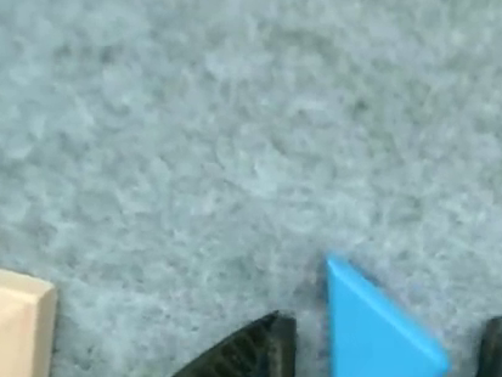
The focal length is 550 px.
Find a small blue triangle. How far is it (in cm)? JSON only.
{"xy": [387, 360], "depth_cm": 11.1}
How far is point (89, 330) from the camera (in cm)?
11.9
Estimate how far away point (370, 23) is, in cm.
10.3
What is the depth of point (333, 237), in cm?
11.3
